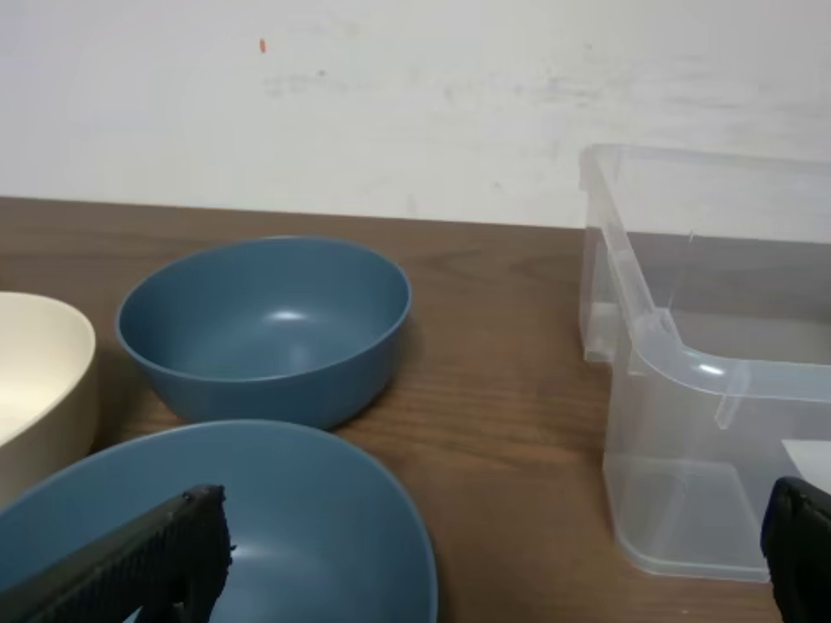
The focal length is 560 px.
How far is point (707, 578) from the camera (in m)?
0.264
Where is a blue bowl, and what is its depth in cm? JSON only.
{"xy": [260, 326], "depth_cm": 40.1}
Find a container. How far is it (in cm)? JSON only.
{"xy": [745, 248], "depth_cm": 44.1}
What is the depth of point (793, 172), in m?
0.411
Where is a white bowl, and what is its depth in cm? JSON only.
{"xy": [9, 340], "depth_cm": 33.3}
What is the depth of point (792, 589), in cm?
8.0
